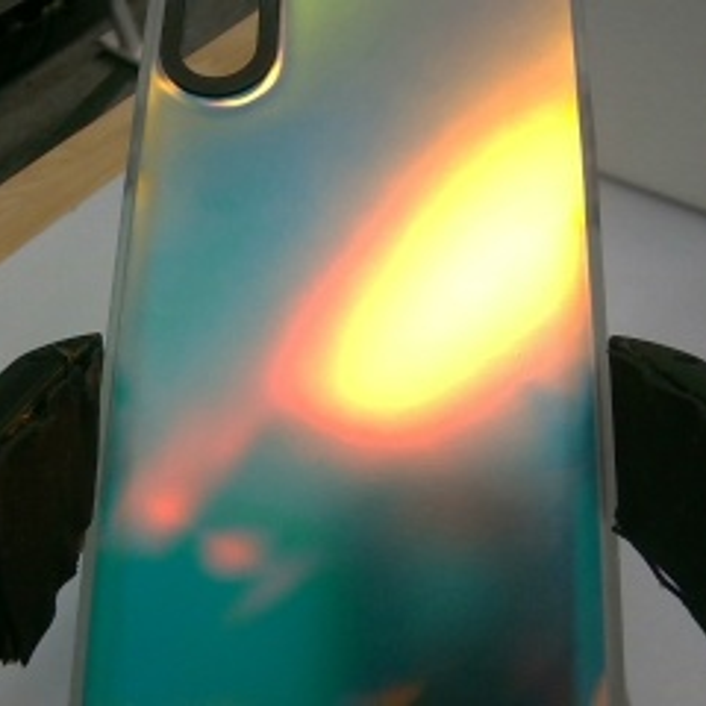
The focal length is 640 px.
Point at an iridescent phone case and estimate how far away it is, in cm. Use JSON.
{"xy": [348, 554], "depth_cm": 8.1}
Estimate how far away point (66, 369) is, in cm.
8.4
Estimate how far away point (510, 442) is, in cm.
8.3
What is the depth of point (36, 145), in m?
1.594
